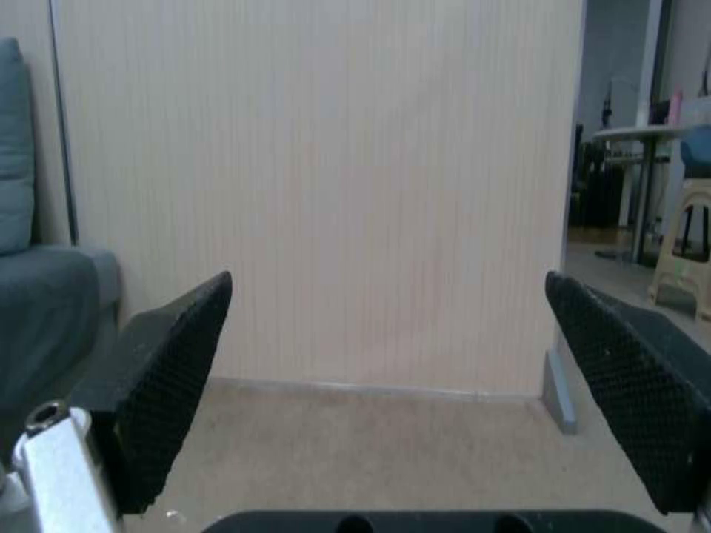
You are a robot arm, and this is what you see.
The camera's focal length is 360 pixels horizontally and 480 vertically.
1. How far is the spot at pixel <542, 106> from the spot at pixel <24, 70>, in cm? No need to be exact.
126 cm
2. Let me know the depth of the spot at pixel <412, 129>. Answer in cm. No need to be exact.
85 cm
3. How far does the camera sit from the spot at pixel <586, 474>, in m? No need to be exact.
0.69 m
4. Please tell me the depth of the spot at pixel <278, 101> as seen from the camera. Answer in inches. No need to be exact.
34 in
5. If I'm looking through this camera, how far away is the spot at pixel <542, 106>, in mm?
800 mm
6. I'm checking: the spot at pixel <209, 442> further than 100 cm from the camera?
no
